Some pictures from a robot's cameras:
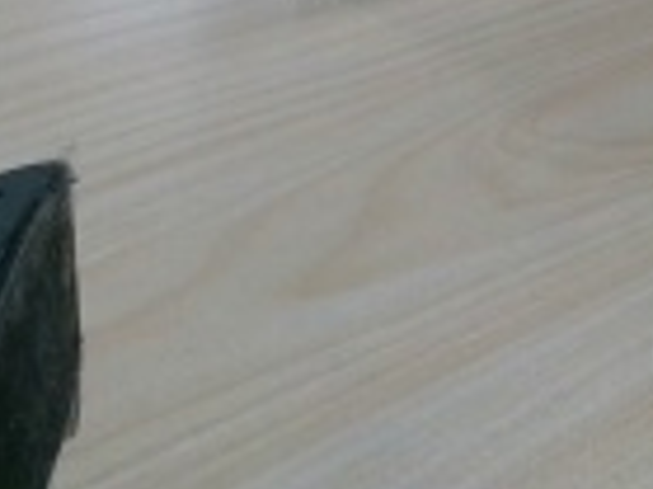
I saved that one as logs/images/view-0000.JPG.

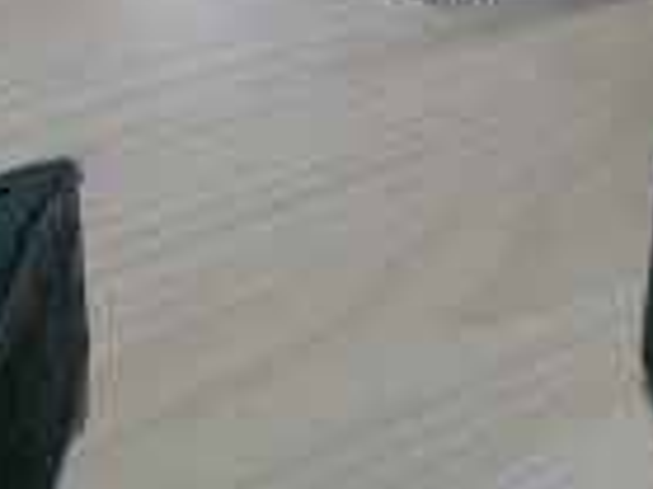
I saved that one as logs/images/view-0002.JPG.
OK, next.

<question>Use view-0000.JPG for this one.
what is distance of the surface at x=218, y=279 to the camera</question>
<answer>about 19.6 centimeters</answer>
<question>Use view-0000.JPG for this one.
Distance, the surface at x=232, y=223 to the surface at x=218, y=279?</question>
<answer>about 1.9 centimeters</answer>
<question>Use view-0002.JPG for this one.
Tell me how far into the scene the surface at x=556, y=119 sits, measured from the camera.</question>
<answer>about 26.8 centimeters</answer>
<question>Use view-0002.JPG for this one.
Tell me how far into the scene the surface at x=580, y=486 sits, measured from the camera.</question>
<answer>about 16.9 centimeters</answer>
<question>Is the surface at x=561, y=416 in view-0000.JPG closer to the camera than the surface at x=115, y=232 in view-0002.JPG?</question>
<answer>yes</answer>
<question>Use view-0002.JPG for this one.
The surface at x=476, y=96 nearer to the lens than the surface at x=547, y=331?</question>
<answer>no</answer>
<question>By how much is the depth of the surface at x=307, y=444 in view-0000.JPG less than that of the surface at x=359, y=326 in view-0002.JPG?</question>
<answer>2.9 centimeters</answer>
